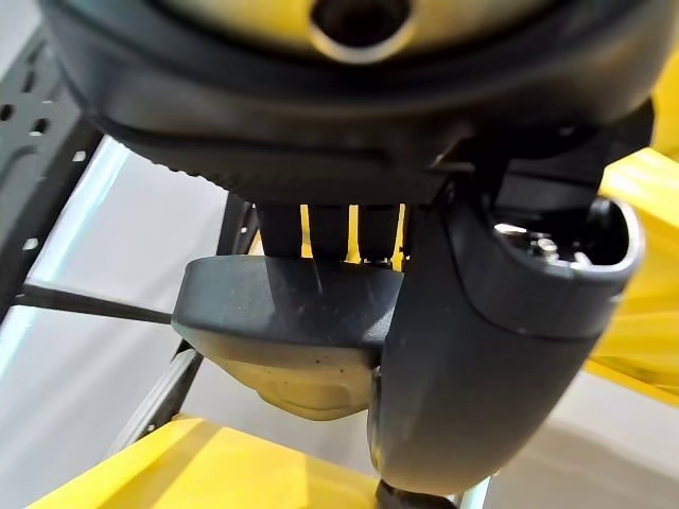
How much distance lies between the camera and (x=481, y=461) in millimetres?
83

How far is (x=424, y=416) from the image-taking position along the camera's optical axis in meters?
0.079

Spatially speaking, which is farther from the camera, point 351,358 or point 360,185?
point 351,358

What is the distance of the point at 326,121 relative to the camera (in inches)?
1.93

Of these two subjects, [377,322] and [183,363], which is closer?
[377,322]

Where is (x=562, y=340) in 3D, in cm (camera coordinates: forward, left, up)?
(5.8, -3.8, -1.3)

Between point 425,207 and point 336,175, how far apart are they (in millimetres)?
20

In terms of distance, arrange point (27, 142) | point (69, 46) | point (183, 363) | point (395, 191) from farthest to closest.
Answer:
point (183, 363) > point (27, 142) > point (395, 191) > point (69, 46)

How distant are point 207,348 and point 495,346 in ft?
0.293

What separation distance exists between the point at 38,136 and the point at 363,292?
0.249 meters

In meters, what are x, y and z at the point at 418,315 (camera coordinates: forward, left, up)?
(0.072, -0.014, -0.011)

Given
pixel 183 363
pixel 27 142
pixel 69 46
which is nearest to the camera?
pixel 69 46

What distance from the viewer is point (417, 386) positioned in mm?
77

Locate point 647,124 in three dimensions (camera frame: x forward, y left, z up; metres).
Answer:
(0.053, -0.049, 0.024)

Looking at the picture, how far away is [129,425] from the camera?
1.467 ft

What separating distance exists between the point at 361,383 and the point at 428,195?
67 mm

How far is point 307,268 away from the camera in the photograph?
0.106 metres

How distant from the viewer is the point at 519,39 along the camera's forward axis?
4.2 centimetres

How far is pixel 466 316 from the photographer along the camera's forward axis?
2.47 inches

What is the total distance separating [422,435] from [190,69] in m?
0.090

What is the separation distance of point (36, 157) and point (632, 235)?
299mm

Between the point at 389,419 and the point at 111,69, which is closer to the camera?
the point at 111,69

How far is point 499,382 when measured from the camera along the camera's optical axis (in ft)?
0.216
